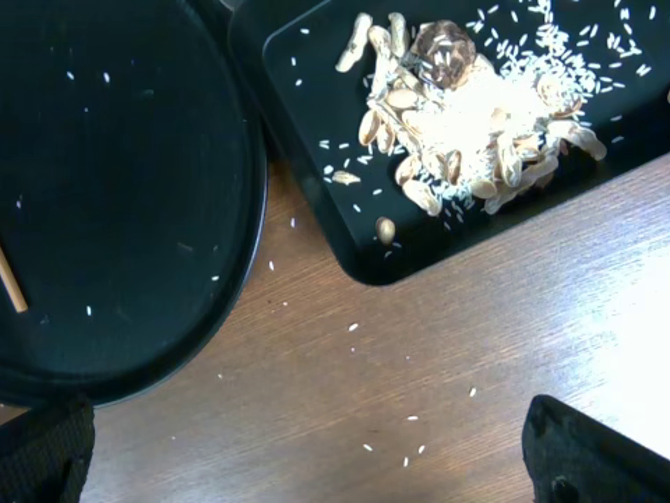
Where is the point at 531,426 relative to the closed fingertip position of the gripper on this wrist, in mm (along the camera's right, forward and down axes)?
(46, 1, 1)

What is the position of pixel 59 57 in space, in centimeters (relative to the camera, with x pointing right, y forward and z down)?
(-19.9, 31.2, -14.0)

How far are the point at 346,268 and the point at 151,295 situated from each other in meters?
0.152

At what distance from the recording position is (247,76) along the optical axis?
28.9 cm

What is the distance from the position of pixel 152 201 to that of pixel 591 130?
29.0 centimetres

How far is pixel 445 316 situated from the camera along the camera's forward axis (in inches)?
12.24

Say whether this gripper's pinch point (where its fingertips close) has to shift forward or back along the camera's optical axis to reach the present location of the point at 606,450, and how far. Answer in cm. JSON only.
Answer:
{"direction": "back", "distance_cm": 2.2}

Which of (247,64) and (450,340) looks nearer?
(247,64)

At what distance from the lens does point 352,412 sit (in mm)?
327

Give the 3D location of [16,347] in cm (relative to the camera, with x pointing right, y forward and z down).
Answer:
(-25.8, 34.7, 7.7)

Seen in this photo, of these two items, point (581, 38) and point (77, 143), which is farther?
point (77, 143)

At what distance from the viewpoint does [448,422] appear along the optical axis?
12.61 inches

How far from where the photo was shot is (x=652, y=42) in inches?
10.83

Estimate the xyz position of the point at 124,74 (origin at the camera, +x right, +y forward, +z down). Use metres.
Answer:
(-0.148, 0.308, -0.124)

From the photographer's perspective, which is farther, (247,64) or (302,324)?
(302,324)

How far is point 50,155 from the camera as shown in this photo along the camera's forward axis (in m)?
0.322

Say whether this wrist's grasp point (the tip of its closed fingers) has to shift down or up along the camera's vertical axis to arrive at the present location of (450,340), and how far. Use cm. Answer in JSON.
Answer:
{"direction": "down", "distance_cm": 2.6}

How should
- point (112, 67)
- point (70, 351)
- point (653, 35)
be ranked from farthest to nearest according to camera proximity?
point (70, 351), point (112, 67), point (653, 35)

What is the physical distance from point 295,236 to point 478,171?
0.413 ft

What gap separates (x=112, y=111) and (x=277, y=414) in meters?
0.250

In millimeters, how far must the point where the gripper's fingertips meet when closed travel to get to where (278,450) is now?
271

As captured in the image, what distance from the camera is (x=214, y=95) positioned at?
0.994ft

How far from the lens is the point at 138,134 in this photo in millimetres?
313

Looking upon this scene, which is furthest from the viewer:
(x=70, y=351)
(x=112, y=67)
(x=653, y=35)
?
(x=70, y=351)

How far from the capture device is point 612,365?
0.304 metres

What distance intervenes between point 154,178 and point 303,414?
0.202 meters

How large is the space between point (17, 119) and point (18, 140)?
0.015 meters
